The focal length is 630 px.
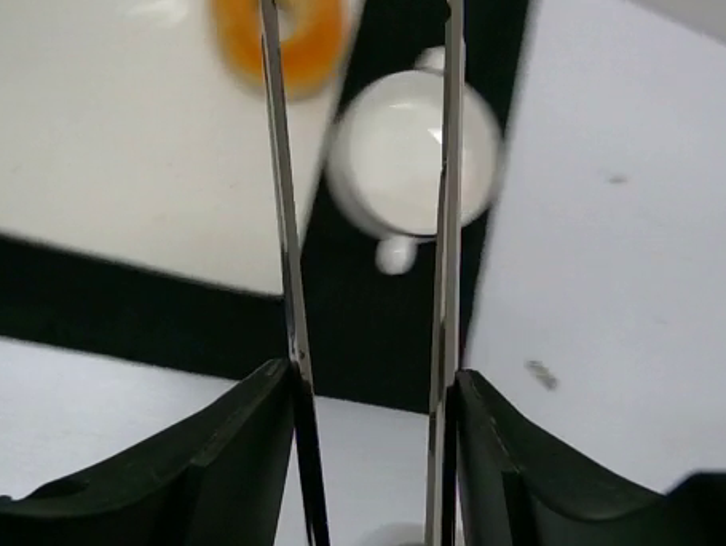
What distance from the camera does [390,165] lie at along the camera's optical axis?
0.401 metres

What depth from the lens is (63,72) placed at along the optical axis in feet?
1.239

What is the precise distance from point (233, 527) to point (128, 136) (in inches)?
13.18

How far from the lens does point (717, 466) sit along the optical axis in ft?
1.624

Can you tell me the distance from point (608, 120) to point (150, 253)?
352 millimetres

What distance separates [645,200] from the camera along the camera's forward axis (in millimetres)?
490

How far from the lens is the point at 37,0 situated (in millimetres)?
377

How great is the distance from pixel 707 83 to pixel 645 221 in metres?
0.132

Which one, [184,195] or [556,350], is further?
[556,350]

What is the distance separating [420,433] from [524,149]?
0.222 m

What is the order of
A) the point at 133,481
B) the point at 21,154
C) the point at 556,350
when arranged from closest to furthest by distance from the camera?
the point at 133,481
the point at 21,154
the point at 556,350

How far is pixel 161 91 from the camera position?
1.282 feet

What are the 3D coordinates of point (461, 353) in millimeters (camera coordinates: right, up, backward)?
(71, -58, -445)

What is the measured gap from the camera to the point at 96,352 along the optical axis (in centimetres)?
38.6

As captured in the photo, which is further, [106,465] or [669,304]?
[669,304]

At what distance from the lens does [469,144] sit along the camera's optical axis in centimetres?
41.1

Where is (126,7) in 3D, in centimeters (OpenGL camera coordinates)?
(-14.1, 15.8, -38.9)

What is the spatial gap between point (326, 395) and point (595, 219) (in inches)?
9.69

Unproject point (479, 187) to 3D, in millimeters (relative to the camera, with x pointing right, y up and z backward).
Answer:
(76, 55, -407)

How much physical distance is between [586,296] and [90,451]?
36.2 cm

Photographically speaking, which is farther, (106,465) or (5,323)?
(5,323)

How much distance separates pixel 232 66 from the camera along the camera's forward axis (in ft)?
1.319

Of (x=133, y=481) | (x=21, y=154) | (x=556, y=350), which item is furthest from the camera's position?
(x=556, y=350)
